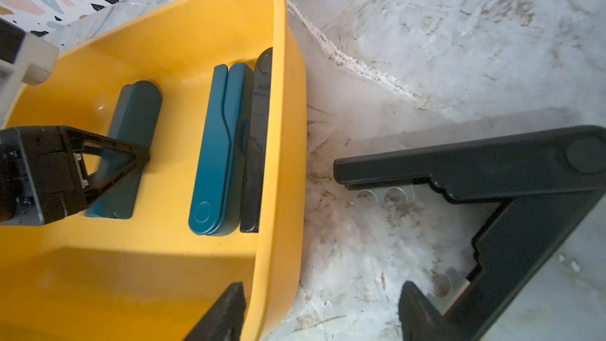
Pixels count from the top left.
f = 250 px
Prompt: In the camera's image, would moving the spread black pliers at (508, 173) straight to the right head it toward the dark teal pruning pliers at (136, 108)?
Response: No

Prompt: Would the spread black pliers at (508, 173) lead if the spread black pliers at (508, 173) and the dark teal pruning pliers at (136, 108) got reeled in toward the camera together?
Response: Yes

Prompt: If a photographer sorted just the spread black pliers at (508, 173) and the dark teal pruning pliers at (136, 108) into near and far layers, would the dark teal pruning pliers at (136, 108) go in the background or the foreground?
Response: The background

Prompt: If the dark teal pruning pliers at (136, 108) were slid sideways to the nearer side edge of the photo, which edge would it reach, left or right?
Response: Left

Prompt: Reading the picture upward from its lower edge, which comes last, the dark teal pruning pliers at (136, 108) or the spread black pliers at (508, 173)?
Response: The dark teal pruning pliers

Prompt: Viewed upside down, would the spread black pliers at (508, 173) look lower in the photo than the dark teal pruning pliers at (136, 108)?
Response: No

